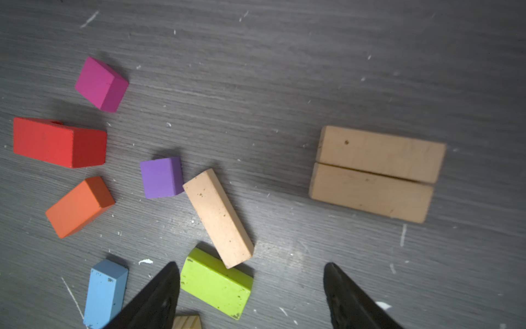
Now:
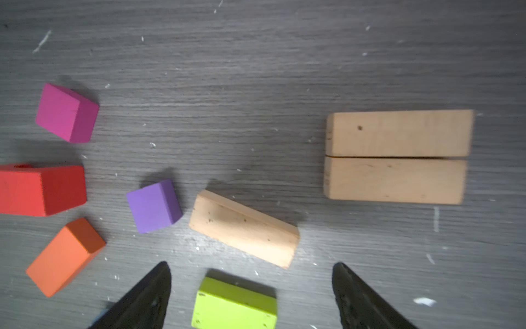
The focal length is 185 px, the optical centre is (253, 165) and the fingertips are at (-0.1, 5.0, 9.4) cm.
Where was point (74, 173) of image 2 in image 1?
[99, 137]
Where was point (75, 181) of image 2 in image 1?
[99, 144]
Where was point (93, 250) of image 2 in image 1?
[104, 206]
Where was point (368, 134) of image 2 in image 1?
[352, 149]
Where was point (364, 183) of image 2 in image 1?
[343, 190]
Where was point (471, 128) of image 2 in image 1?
[441, 160]
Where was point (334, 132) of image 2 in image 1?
[324, 141]
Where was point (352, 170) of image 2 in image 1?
[334, 177]
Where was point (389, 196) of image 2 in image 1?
[362, 205]
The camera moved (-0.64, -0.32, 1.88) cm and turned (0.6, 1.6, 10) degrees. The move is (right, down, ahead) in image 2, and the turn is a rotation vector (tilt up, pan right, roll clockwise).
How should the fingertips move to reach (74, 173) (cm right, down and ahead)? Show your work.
Same point in image 1: (99, 137)
Lens distortion: small
With the camera's turn undone = (99, 137) rotated by (-0.6, -1.6, -10) degrees = (88, 167)
Disparity in x = 88 - 74 = 14 px
Pixels from centre = 88 - 253 = -165 px
Depth = (focal length × move right - pixels from centre × move ahead) / disparity = (185 × (-0.64) - (-165) × 1.88) / 14 = (-118.4 - (-310.2)) / 14 = 191.8 / 14 = 13.7 cm
Right of the camera = (x - centre x) × depth / focal length = (74 - 253) × 13.7 / 185 = -13.3 cm
Down from the camera = (y - centre y) × depth / focal length = (173 - 165) × 13.7 / 185 = 0.6 cm
From the fingertips = (right, down, depth) - fingertips = (-13.3, 0.6, 13.7) - (-0.1, 5.0, 9.4) = (-13.2, -4.4, 4.3) cm
Between the fingers? no
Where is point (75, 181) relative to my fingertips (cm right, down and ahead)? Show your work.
Same point in image 1: (99, 144)
Lens distortion: small
With the camera's turn undone = (99, 144) rotated by (-0.6, -1.6, -10) degrees = (89, 174)
Disparity in x = 89 - 75 = 14 px
Pixels from centre = 89 - 253 = -164 px
Depth = (focal length × move right - pixels from centre × move ahead) / disparity = (185 × (-0.64) - (-164) × 1.88) / 14 = (-118.4 - (-308.32)) / 14 = 189.92 / 14 = 13.6 cm
Right of the camera = (x - centre x) × depth / focal length = (75 - 253) × 13.6 / 185 = -13.1 cm
Down from the camera = (y - centre y) × depth / focal length = (181 - 165) × 13.6 / 185 = 1.2 cm
From the fingertips = (right, down, depth) - fingertips = (-13.1, 1.2, 13.6) - (-0.1, 5.0, 9.4) = (-13.0, -3.8, 4.2) cm
Between the fingers? no
